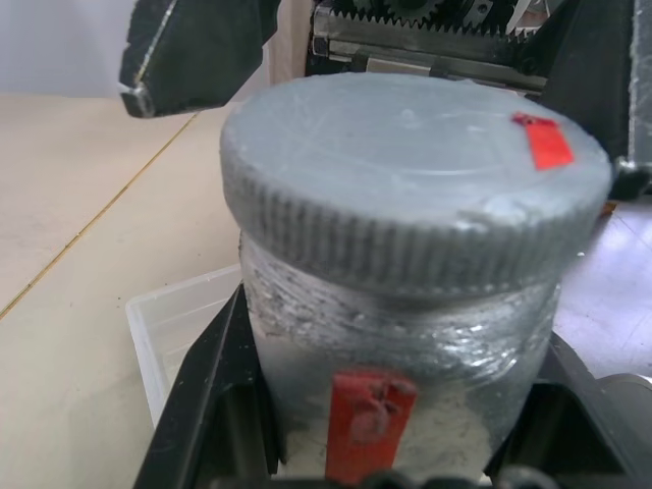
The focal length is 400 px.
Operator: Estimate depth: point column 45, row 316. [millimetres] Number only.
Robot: 279
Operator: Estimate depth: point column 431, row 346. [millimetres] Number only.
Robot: 52
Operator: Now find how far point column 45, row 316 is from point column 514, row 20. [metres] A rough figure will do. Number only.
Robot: 0.32
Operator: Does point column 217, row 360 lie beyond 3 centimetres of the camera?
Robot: yes
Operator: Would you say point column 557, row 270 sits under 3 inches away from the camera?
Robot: yes
